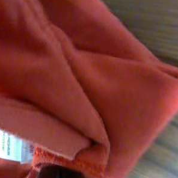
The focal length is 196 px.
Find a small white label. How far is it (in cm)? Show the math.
Location: (9, 145)
Edges: (9, 160), (16, 136)
Span in pixels = √((16 − 9)² + (160 − 136)²) = 25 px
Real span ≈ 1.3 cm
Distance = focal length × real span / span in pixels = 196 × 1.3 / 25 = 10.2 cm
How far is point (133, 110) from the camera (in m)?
0.092
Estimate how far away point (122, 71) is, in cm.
9.2
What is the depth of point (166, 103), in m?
0.087
